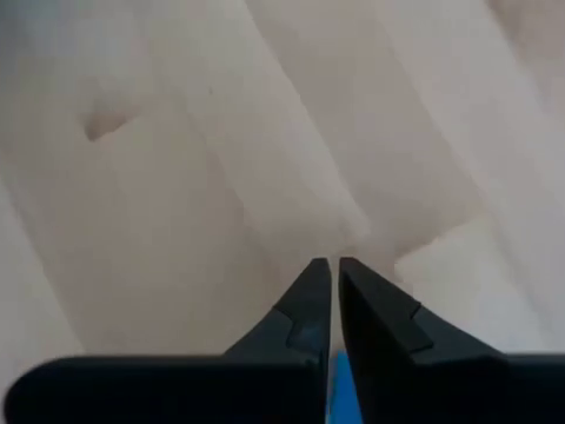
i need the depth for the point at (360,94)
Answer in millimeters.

I'd say 166 mm.

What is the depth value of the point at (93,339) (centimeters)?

Somewhere near 18.0 cm.

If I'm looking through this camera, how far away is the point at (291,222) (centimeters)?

16.9 cm or so.

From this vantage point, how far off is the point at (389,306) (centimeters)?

Approximately 7.3 cm.

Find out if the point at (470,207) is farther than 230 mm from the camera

Nope

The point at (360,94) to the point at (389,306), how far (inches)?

Approximately 4.6 in.

